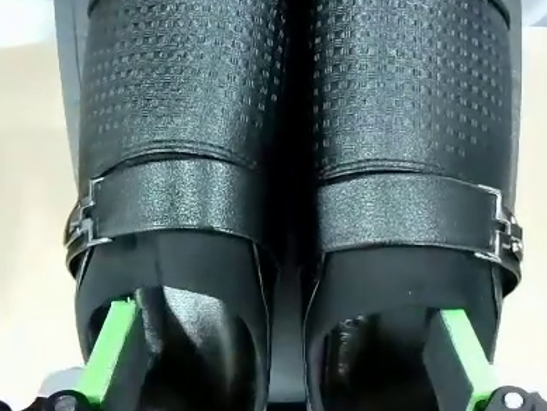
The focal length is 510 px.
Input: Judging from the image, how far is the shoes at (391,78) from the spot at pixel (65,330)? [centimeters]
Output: around 29.4 cm
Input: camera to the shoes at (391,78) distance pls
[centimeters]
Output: around 14.8 cm
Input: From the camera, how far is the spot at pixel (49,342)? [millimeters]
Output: around 340 mm
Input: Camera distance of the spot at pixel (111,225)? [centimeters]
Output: around 14.6 cm
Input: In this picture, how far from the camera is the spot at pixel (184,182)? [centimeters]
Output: around 14.7 cm
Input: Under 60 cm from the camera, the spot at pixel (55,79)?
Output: yep
